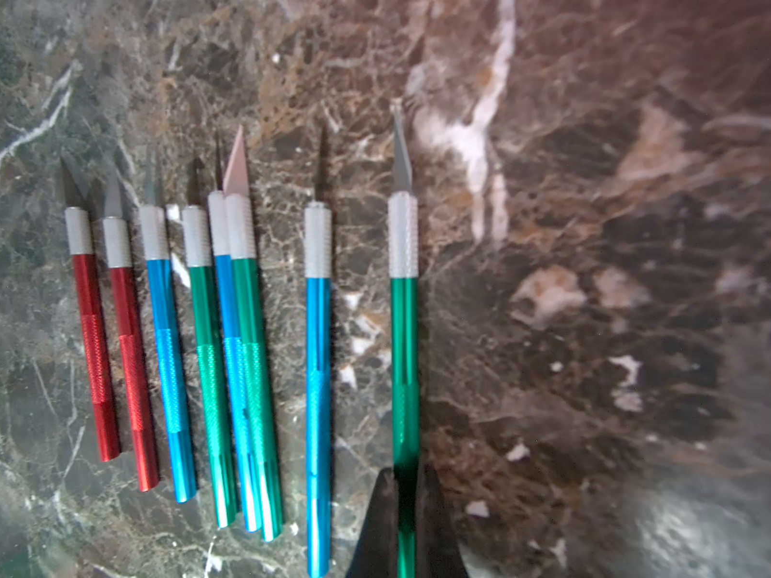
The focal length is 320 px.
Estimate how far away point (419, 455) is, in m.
0.10
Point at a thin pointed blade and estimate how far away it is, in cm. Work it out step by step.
Location: (234, 177)
Edge pixels: (236, 134), (236, 193)
Size in the image = 193 - 134 = 59 px
Actual size ≈ 2.0 cm
Distance = focal length × actual size / size in the image = 320 × 2.0 / 59 = 10.8 cm
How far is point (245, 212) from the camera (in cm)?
11.3
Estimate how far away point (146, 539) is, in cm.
16.0
